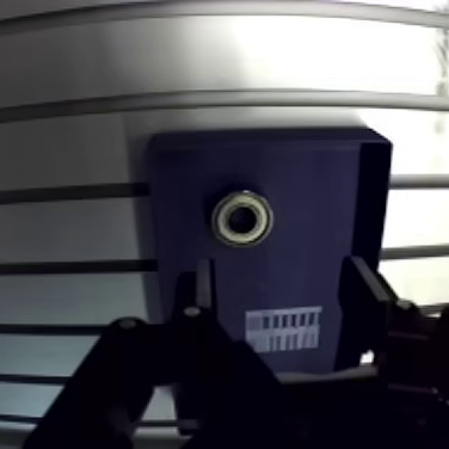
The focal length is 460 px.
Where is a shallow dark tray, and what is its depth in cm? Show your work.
Location: (342, 179)
Edges: (153, 249), (380, 249)
Size in pixels = 380 − 153 = 227 px
True size ≈ 13.0 cm
Depth = focal length × true size / size in pixels = 460 × 13.0 / 227 = 26.3 cm
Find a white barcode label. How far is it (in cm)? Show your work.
Location: (283, 325)
Edges: (244, 333), (319, 327)
Size in pixels = √((319 − 244)² + (333 − 327)²) = 75 px
True size ≈ 5.1 cm
Depth = focal length × true size / size in pixels = 460 × 5.1 / 75 = 31.3 cm
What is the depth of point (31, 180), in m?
0.254
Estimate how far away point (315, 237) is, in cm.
26.7
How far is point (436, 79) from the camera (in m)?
0.231
